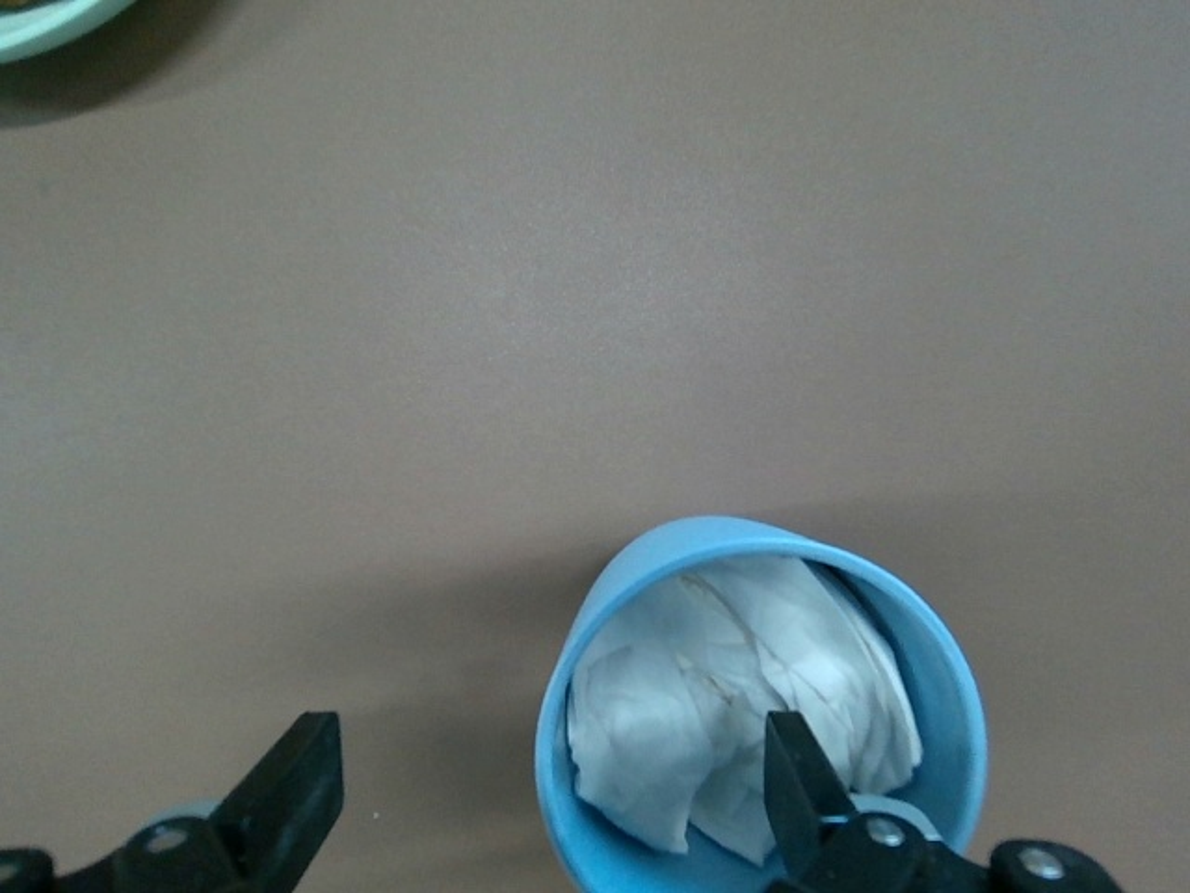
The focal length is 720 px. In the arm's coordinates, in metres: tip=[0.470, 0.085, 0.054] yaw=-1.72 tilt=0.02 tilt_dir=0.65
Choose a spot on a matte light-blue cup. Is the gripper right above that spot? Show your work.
Matte light-blue cup: at (601, 856)
Where the gripper would land: (555, 727)
Offset right in the image ≈ 0.010 m
Offset up in the image ≈ -0.015 m
Image right, in the arm's axes = (cos(yaw), sin(yaw)) = (cos(-1.72), sin(-1.72)) = (-0.149, -0.989)
Image up, in the arm's axes = (-sin(yaw), cos(yaw)) = (0.989, -0.149)
Move = offset right × image right + offset up × image up = 0.010 × (-0.149, -0.989) + (-0.015) × (0.989, -0.149) = (-0.016, -0.008) m
Target = tip + move = (0.470, 0.085) + (-0.016, -0.008) = (0.454, 0.077) m
Distance to move = √((-0.016)² + (-0.008)²) = 0.018 m
Lined up (within 0.02 m)? 0.018 < 0.02, so yes
